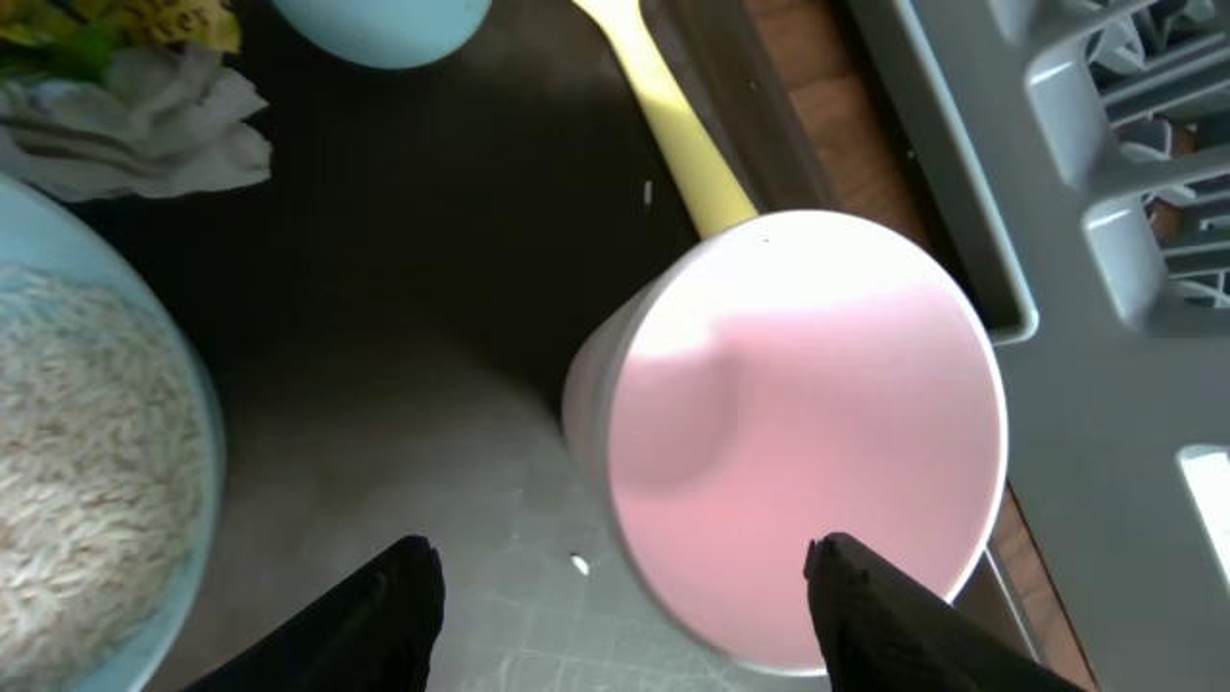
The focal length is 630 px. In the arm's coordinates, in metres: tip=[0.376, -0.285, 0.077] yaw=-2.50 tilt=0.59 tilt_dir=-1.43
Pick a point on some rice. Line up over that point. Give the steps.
Rice: at (104, 460)
Spot straight below the gripper: (613, 567)
Error right in the image ≈ -0.094 m
Error up in the image ≈ 0.010 m
Image right, in the arm's axes = (cos(yaw), sin(yaw)) = (cos(-2.50), sin(-2.50)) = (-0.801, -0.598)
Image up, in the arm's axes = (-sin(yaw), cos(yaw)) = (0.598, -0.801)
Move = error right · image right + error up · image up = -0.094 · (-0.801, -0.598) + 0.010 · (0.598, -0.801) = (0.081, 0.048) m
New position = tip + move = (0.376, -0.285) + (0.081, 0.048) = (0.457, -0.237) m
Length of the move = √(0.081² + 0.048²) = 0.094 m
Lined up to begin with (within 0.02 m)? 0.094 ≥ 0.02, so no
